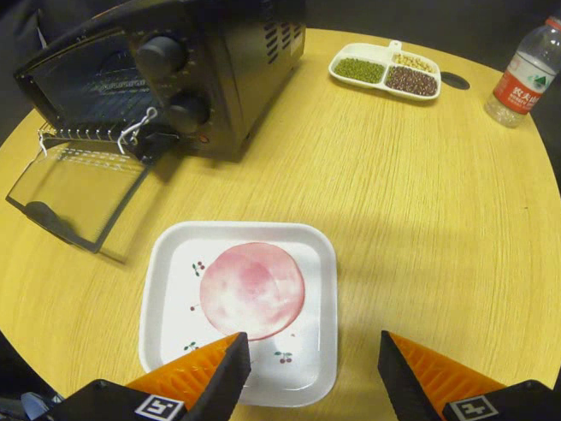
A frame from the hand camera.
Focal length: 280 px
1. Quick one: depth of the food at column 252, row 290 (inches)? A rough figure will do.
It's about 8 in away.
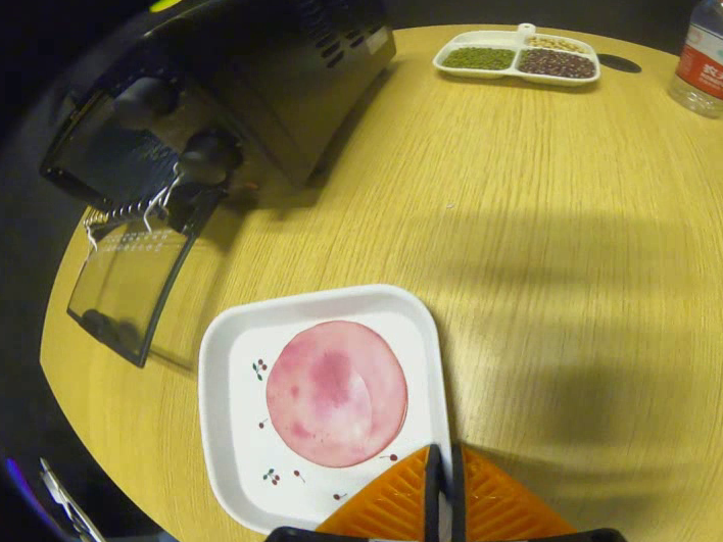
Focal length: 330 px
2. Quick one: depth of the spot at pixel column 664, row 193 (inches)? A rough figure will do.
It's about 5 in away.
